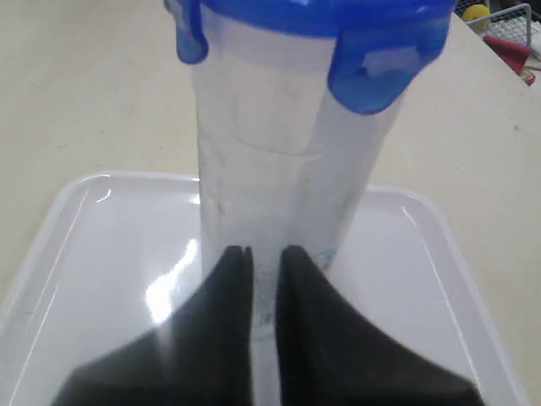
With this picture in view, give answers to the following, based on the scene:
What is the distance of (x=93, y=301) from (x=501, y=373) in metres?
0.22

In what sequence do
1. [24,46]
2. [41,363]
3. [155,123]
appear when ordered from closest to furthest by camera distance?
1. [41,363]
2. [155,123]
3. [24,46]

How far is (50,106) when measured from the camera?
35.4cm

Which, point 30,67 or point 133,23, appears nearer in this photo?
point 30,67

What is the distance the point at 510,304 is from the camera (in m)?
0.25

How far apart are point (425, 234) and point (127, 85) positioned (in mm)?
293

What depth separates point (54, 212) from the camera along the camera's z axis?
0.26 metres

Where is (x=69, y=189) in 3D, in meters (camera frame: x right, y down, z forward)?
(-0.130, 0.004, 0.273)

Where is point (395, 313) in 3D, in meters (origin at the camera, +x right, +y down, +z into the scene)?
(0.072, 0.073, 0.238)

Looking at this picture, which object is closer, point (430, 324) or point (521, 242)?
point (430, 324)

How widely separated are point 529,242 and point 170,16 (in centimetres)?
46.1

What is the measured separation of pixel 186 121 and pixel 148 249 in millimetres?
146

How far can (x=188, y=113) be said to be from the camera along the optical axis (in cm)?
36.9

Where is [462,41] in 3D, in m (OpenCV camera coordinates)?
(0.263, -0.194, 0.570)

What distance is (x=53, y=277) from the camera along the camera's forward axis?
229 millimetres

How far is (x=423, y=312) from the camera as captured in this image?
24.1cm

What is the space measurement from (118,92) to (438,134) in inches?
11.64

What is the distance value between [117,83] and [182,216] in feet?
0.63

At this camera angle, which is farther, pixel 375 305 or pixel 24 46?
pixel 24 46

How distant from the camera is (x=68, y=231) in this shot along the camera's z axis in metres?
0.25

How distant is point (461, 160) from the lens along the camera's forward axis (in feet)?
1.18

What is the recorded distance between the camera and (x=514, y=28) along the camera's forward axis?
875mm

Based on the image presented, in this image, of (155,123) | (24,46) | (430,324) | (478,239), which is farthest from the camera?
(24,46)
